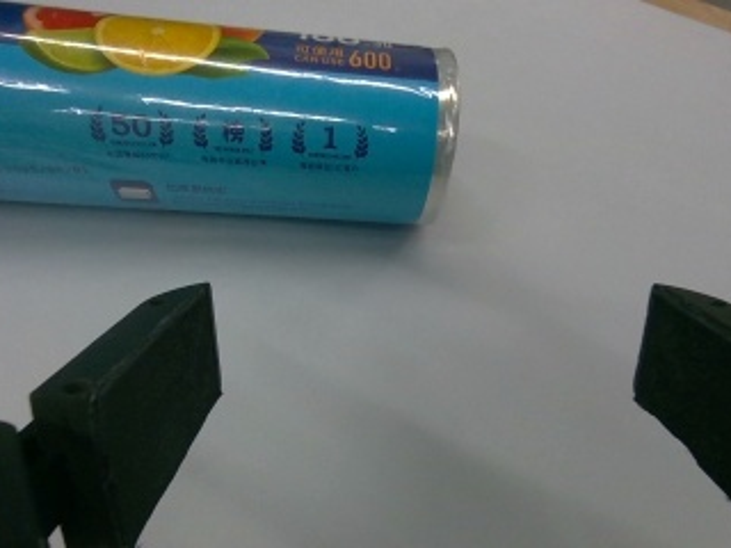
Question: Is the roll at (177, 117) located more distant from the camera compared to the surface at (323, 33)? (Y/N)
Answer: N

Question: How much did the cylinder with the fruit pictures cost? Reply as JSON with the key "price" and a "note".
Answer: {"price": null, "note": "I can't tell the price from the photo."}

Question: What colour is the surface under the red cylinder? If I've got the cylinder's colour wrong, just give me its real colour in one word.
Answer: Blue

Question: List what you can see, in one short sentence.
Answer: I can see a blue cylinder with citrus fruit printed on it, lying on a white surface, and two dark gripper fingers.

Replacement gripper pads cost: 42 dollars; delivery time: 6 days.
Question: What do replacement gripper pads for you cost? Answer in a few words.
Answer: 42 dollars

Question: How far is the surface at (323, 33) away from the roll at (177, 117)? Spell it out.
Answer: One hundred forty-five millimetres

